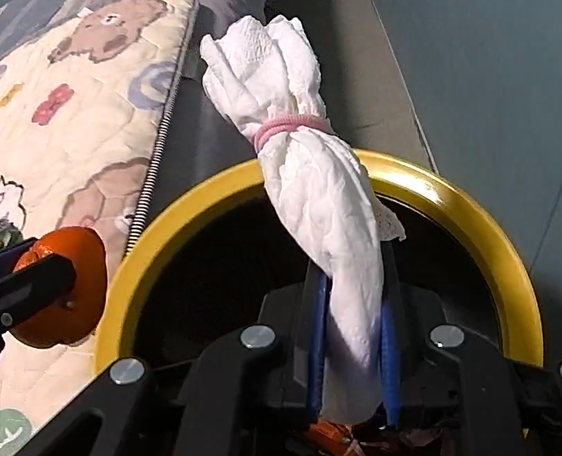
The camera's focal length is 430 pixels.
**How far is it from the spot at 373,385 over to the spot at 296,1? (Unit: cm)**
171.4 centimeters

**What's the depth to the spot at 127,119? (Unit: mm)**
454 millimeters

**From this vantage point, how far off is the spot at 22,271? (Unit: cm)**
14.8 centimeters

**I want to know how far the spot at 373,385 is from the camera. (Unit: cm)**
9.9 centimeters

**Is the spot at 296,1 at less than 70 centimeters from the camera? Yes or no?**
No

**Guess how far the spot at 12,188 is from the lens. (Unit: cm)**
46.9 centimeters

